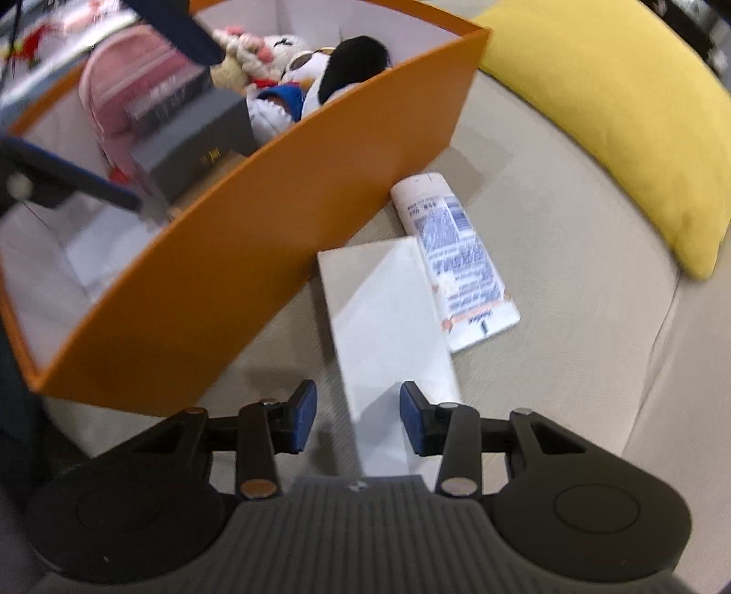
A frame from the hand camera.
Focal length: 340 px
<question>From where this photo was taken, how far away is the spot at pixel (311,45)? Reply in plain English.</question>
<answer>Close to 242 millimeters.</answer>
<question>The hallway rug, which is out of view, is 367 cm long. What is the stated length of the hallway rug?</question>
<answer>367 cm</answer>
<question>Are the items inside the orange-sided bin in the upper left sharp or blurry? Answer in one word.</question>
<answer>Blurry</answer>
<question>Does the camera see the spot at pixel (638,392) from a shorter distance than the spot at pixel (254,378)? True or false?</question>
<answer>False.</answer>
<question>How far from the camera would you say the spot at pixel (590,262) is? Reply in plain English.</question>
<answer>The depth is 259 millimeters.</answer>
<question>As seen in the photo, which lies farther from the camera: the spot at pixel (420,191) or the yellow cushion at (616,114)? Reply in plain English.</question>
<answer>Probably the yellow cushion at (616,114).</answer>
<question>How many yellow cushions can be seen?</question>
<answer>One cushion</answer>
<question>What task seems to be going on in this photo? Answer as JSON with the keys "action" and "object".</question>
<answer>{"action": "pick up", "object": "white box"}</answer>
